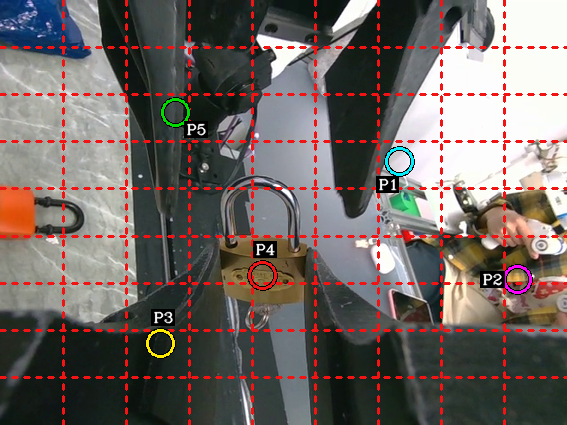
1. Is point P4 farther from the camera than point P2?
nope
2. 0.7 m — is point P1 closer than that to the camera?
nope
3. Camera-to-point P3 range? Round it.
0.06 m
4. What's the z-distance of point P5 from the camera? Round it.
0.10 m
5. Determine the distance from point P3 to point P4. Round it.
0.09 m
